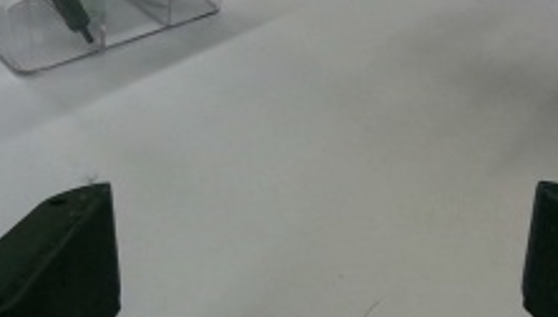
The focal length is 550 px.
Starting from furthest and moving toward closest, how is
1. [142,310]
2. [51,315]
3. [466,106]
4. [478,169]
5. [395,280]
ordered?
[466,106] → [478,169] → [395,280] → [142,310] → [51,315]

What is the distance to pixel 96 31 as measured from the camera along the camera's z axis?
262mm

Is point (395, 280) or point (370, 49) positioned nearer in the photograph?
point (395, 280)

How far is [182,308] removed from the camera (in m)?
0.182

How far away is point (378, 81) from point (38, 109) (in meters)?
0.178

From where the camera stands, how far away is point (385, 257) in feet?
0.716

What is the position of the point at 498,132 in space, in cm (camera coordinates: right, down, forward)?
(12.1, -1.4, 30.0)

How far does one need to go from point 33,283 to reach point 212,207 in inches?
5.89

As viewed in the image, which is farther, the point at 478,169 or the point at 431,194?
the point at 478,169

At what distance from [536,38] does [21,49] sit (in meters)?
0.340

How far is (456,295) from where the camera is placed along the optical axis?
8.34 inches

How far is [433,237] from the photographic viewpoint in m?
0.232

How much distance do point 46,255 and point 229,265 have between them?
0.426 ft

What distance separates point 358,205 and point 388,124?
64 millimetres

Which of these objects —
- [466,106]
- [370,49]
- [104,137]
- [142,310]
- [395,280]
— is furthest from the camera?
[370,49]

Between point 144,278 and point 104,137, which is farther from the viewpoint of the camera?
point 104,137

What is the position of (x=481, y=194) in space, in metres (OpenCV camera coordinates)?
(0.096, 0.017, 0.259)

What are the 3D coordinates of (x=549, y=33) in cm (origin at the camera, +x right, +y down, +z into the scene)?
(20.1, -9.3, 40.7)

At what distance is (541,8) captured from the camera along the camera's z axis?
1.439 feet

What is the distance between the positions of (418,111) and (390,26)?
3.52 inches

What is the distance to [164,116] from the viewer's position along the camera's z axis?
249mm

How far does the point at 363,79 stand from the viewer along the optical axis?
0.308m

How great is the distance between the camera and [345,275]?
0.681 feet
